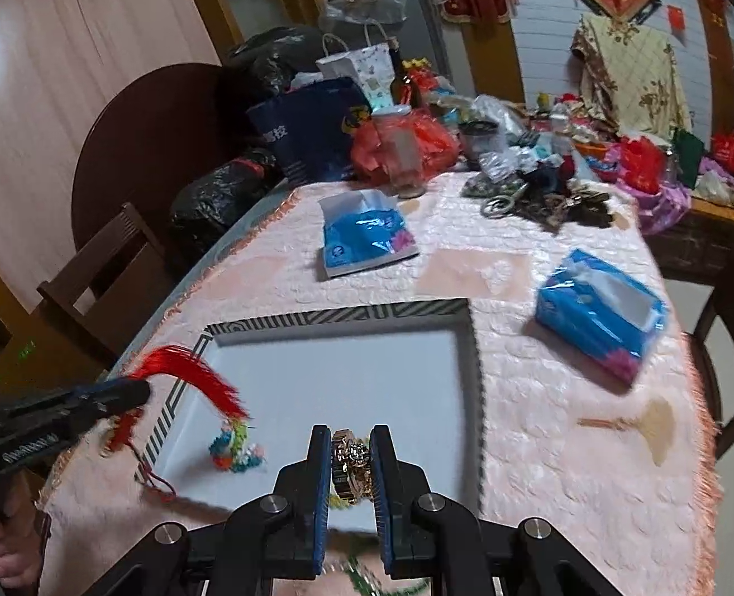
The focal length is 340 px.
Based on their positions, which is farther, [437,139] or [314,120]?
[314,120]

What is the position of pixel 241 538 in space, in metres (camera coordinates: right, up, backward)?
(-0.027, -0.051, -0.057)

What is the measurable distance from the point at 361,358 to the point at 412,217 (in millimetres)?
308

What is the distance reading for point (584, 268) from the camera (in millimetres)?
300

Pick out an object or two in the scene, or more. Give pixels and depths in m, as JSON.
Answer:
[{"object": "gold watch", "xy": [352, 463], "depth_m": 0.119}]

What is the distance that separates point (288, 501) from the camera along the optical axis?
0.235 ft

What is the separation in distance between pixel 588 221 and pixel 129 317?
1.070 meters

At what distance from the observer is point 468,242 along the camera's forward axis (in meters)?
0.484

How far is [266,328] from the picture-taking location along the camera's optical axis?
1.330 ft

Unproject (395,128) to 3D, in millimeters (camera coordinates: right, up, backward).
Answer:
(55, 308, -569)

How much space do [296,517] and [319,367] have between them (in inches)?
11.59

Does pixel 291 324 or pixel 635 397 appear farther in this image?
pixel 291 324

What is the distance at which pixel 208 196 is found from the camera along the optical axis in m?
0.855

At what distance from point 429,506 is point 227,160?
143.8 cm

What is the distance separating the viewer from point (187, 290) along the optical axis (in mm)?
583

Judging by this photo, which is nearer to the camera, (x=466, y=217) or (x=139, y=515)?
(x=139, y=515)

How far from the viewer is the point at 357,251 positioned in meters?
0.477

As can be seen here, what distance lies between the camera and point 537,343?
320 mm
